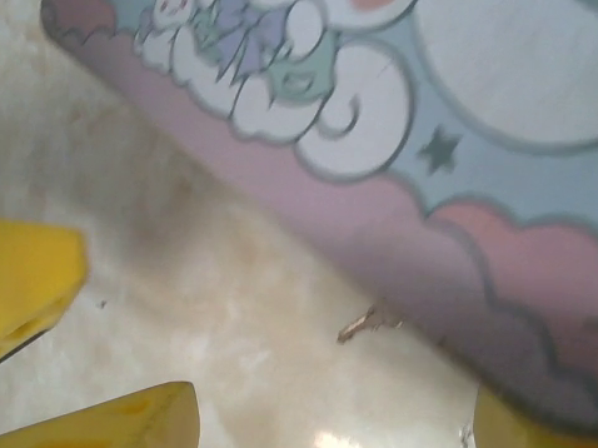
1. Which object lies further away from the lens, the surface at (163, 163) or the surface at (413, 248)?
the surface at (163, 163)
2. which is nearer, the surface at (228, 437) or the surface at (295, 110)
the surface at (295, 110)
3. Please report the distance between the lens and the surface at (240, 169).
8.8 centimetres
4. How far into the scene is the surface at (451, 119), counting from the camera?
6.5 centimetres
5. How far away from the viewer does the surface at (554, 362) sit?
5.4 centimetres
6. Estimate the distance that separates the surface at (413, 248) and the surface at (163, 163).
17.9 centimetres
